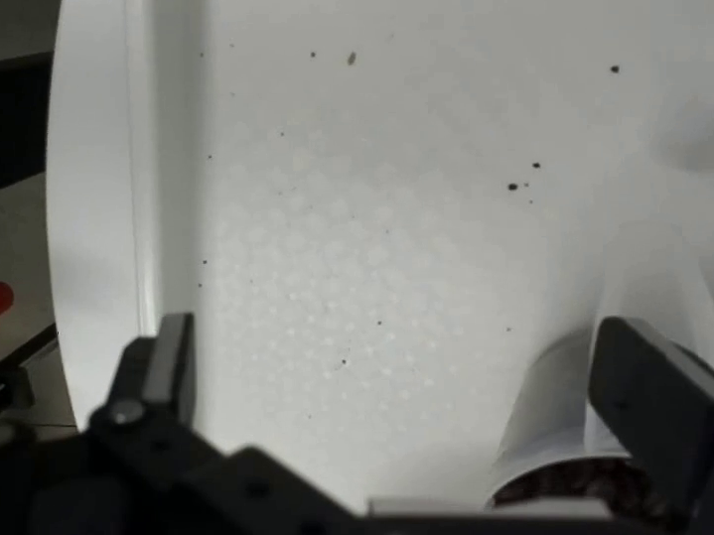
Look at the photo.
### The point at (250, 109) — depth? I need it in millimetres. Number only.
277

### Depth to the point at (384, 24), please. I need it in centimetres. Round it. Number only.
25

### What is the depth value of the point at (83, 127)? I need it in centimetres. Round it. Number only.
31

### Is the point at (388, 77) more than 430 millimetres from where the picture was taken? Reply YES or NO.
NO

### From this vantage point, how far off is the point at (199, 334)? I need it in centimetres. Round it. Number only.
33

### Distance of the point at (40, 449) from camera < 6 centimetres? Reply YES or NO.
NO

